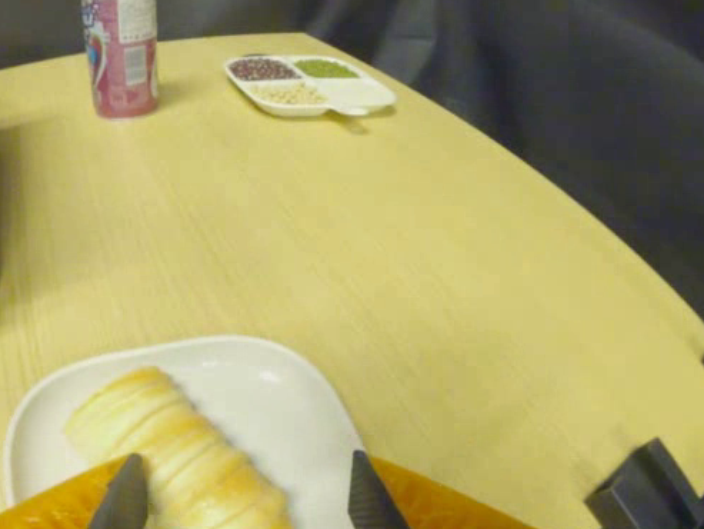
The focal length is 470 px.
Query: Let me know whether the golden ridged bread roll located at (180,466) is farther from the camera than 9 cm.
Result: yes
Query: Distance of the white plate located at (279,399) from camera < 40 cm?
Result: yes
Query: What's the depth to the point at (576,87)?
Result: In this image, the depth of the point at (576,87) is roughly 60.4 cm.
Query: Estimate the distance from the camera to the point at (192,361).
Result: The distance from the camera to the point at (192,361) is 19.5 cm.
